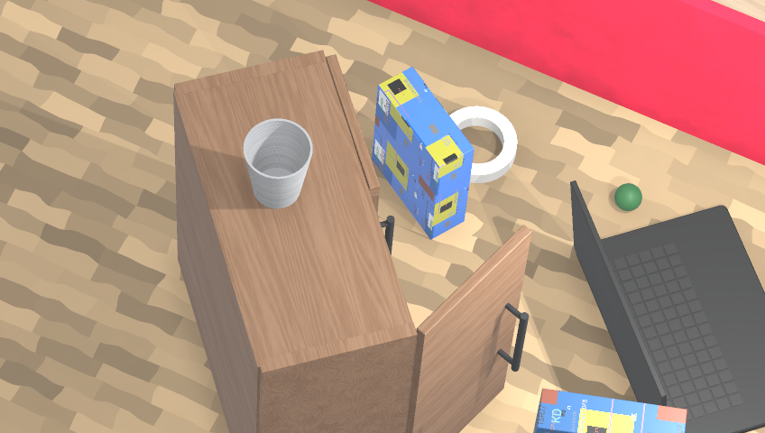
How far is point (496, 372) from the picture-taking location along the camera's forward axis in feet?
14.238

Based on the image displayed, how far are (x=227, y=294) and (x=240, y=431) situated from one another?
28.3cm

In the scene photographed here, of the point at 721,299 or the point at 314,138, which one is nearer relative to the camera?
the point at 314,138

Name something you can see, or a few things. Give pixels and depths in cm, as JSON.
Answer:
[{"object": "laptop", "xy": [682, 314], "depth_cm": 448.4}]

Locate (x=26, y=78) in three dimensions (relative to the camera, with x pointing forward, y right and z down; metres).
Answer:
(4.634, -0.514, -0.199)

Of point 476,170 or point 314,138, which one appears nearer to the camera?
point 314,138

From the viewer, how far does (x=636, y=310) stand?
4.484 metres

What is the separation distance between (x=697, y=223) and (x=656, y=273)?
104 mm

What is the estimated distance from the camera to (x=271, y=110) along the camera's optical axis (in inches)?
161.03

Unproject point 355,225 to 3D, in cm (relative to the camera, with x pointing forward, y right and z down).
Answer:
(401.6, -3.3, 1.2)

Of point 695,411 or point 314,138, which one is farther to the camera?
point 695,411

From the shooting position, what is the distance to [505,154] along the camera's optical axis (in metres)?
4.581

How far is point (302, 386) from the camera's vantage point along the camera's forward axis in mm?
3982

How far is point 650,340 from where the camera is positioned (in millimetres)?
4463

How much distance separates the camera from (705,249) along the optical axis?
453.6 centimetres

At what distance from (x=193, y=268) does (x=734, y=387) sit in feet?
2.513

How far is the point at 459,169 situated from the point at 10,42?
28.46 inches

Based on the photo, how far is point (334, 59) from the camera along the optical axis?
4131 millimetres
